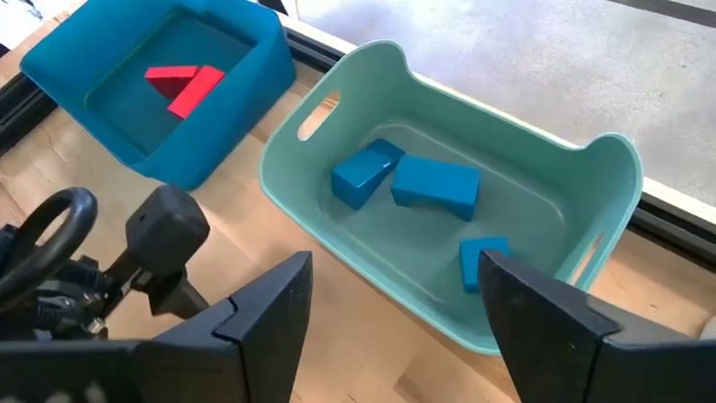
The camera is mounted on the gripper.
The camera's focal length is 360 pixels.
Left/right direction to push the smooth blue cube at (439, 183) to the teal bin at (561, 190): right.
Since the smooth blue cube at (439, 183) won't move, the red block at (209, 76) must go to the right in the image to meet it.
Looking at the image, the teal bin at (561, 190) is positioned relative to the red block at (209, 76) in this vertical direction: down.
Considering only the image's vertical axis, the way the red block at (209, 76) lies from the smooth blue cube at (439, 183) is up.
